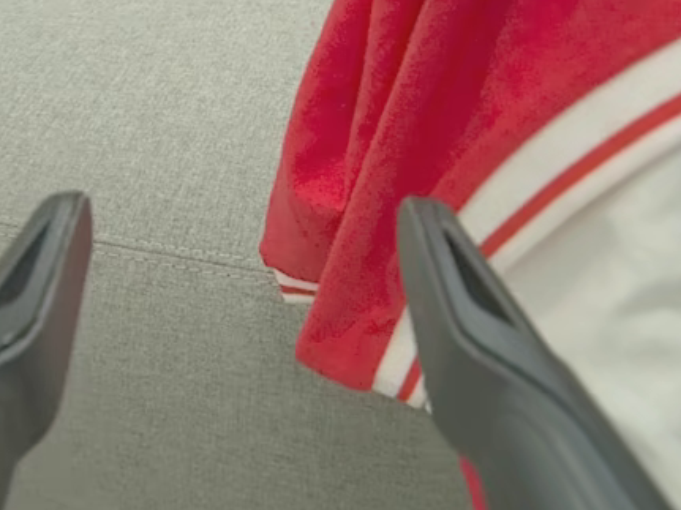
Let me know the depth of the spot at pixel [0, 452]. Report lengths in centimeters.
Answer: Depth: 7.4 cm.
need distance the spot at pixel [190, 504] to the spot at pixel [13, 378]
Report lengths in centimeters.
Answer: Estimated: 32.8 cm.
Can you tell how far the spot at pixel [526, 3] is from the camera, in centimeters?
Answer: Roughly 15.8 cm.
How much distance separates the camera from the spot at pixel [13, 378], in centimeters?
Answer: That's 7.5 cm.
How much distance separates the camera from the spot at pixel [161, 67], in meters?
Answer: The camera is 0.415 m from the spot at pixel [161, 67].
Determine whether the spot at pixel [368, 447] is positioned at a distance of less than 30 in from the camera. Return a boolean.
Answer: True
